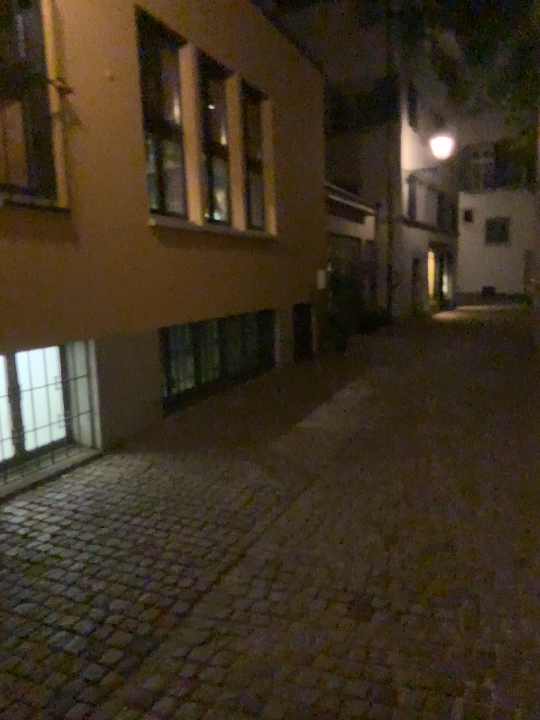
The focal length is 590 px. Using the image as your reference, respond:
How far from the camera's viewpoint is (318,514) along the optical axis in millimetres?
3818

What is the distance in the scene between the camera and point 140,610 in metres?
2.82

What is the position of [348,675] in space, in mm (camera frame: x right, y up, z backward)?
(310, -1253, -2281)

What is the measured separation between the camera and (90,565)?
3236mm

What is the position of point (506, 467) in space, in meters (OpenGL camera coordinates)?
(1.80, -0.87, -4.45)

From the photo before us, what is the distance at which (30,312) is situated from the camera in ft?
14.5

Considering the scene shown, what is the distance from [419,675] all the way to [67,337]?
3.64 m

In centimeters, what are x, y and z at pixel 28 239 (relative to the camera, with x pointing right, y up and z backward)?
(-178, 83, -434)

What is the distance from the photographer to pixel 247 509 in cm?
394

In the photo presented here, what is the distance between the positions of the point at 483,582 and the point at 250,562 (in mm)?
1205

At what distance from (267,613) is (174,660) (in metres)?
0.48

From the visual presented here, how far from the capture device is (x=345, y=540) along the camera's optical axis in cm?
343

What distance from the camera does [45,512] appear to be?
392 cm

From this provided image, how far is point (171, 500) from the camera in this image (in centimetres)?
409

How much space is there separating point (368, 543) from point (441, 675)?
115cm

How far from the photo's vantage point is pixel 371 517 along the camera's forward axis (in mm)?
3727
